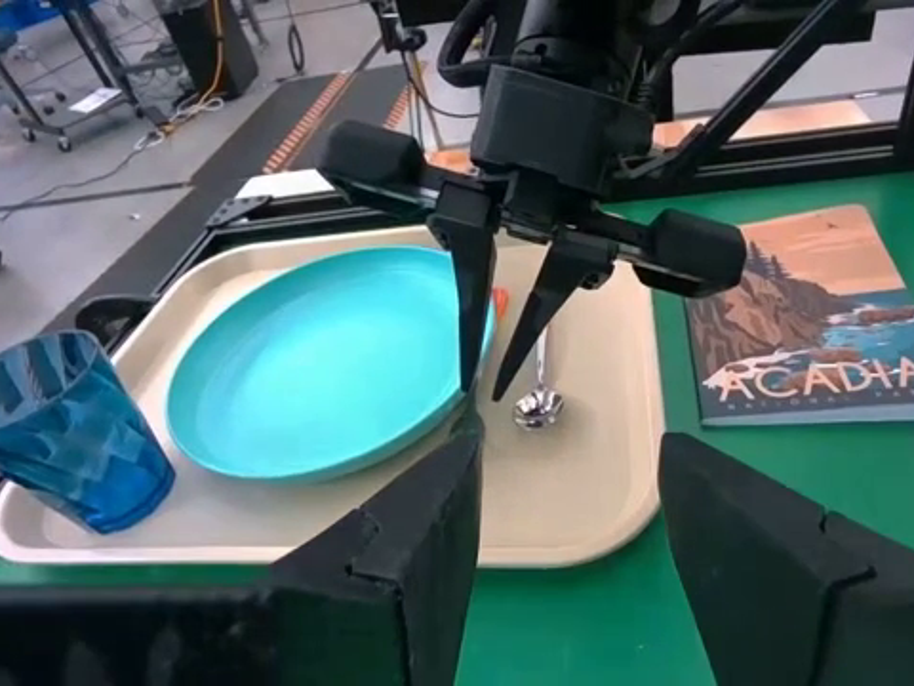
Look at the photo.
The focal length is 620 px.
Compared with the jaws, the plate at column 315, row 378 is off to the left.
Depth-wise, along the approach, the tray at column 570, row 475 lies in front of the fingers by 23.5cm.
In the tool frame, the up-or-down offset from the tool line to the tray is 14.8cm down.
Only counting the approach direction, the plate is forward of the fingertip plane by 35.2cm.
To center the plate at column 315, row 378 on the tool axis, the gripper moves 17.1cm left and 13.2cm down.
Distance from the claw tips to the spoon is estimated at 30.3cm.
